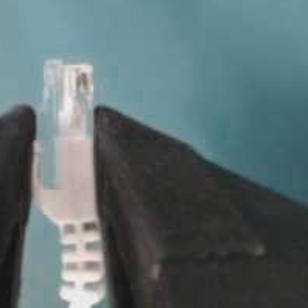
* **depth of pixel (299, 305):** 8 centimetres
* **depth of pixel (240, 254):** 9 centimetres
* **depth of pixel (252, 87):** 20 centimetres
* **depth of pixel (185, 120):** 20 centimetres
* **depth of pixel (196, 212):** 10 centimetres
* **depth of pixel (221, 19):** 20 centimetres
